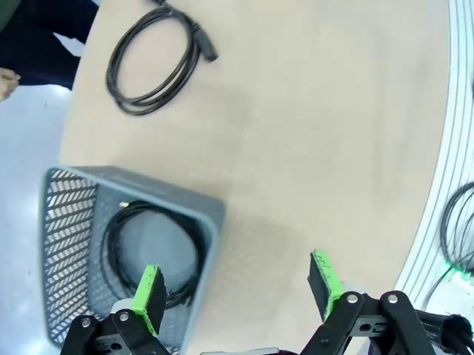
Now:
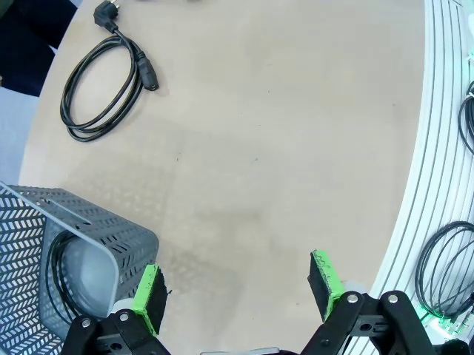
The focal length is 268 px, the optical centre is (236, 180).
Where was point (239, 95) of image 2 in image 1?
[297, 66]
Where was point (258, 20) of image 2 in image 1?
out of view
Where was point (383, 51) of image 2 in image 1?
[416, 30]
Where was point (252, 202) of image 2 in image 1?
[315, 165]
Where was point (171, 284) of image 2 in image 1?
[237, 249]
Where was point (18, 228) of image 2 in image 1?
[71, 212]
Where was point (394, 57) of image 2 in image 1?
[425, 35]
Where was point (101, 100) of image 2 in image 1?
[152, 72]
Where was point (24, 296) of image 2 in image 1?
[76, 282]
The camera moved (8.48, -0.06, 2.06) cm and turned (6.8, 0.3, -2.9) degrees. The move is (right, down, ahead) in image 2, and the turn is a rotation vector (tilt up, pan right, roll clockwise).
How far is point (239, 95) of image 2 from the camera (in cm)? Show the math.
Match in image 1: (297, 66)
Lens distortion: too large to triangulate
Estimated depth ≈ 33.4 cm
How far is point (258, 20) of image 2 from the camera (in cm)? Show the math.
Match in image 1: out of view, so can't triangulate
Estimated depth ≈ 33.1 cm
